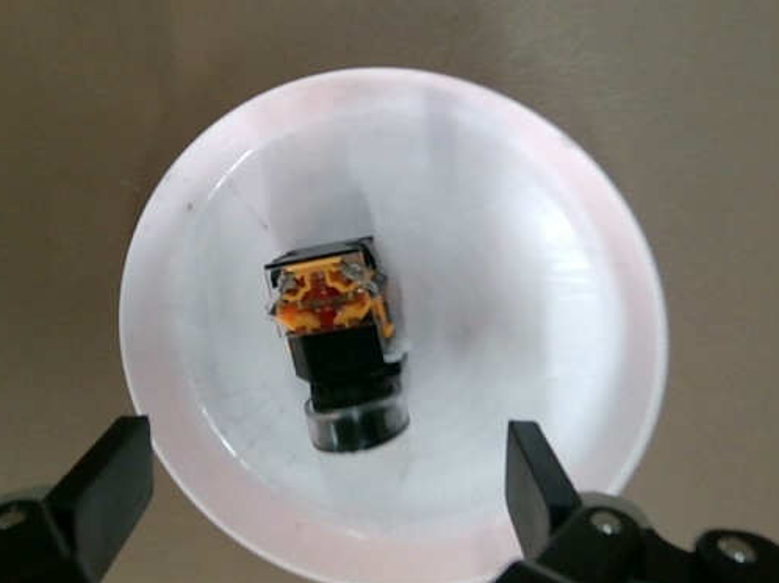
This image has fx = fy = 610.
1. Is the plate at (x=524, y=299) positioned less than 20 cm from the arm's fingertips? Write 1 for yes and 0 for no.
1
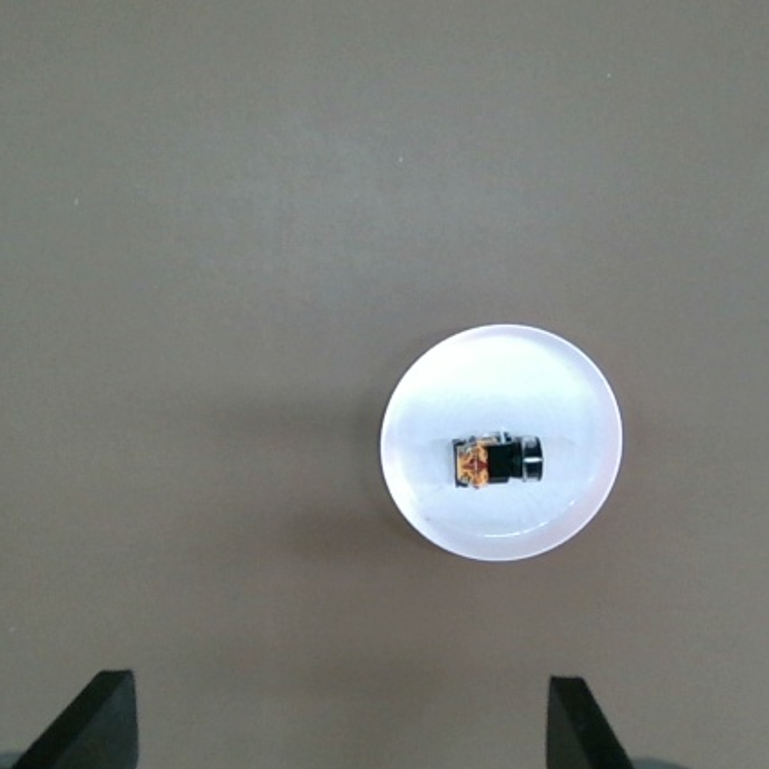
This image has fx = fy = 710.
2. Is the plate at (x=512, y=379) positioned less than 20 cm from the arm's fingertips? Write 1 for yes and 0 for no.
0
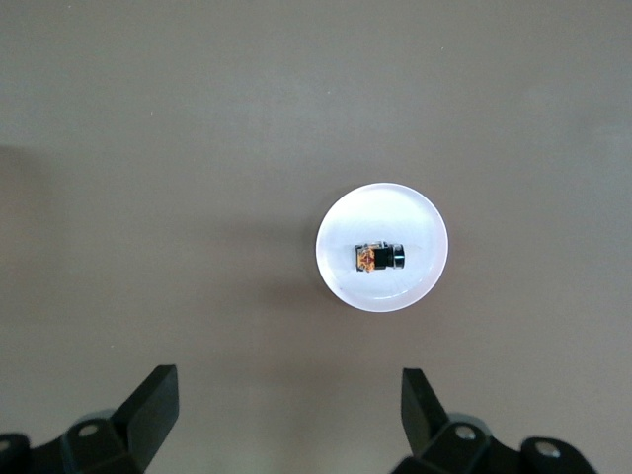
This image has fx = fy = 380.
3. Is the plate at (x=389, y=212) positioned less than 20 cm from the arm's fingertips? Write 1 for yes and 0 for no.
0
